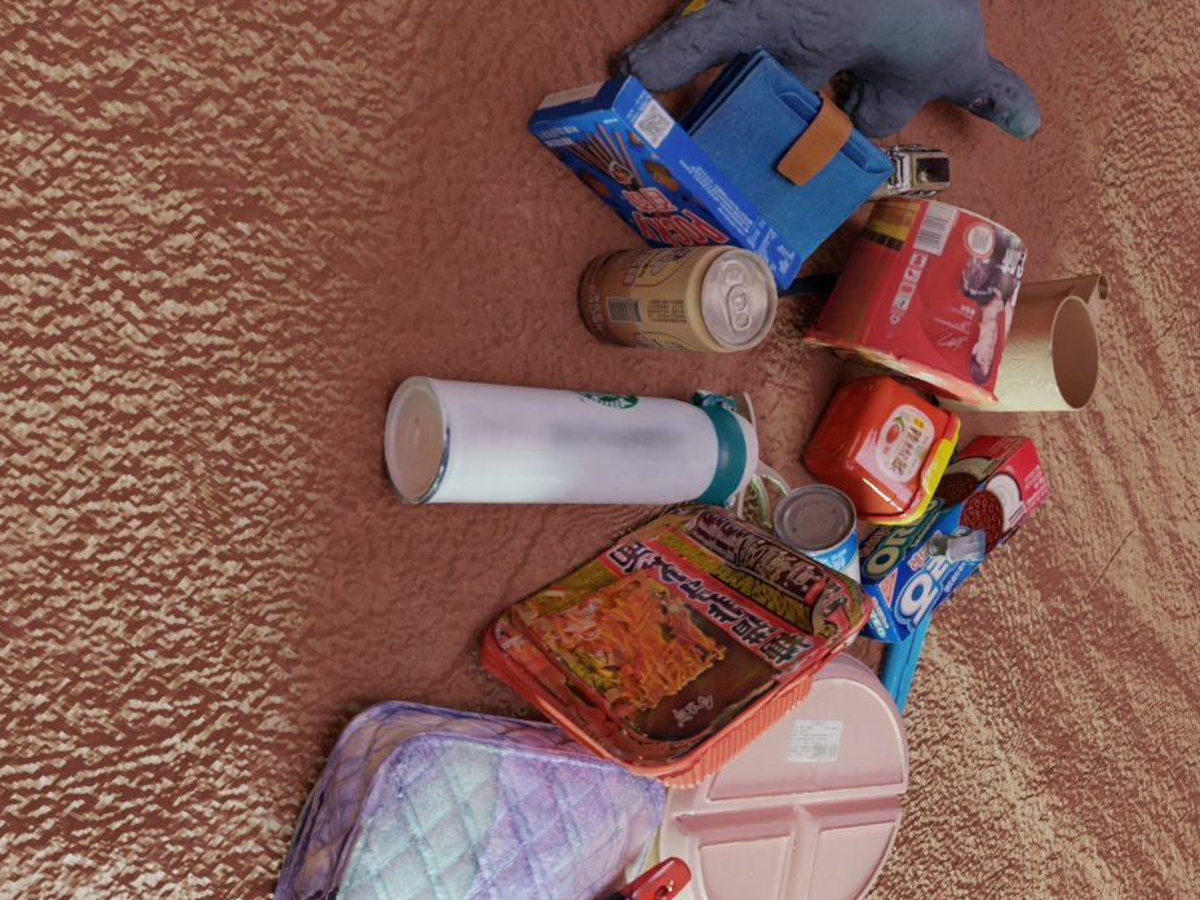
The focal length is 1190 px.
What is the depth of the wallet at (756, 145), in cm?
74.0
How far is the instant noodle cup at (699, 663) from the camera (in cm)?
69.2
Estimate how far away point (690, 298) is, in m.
0.649
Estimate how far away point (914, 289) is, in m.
0.747
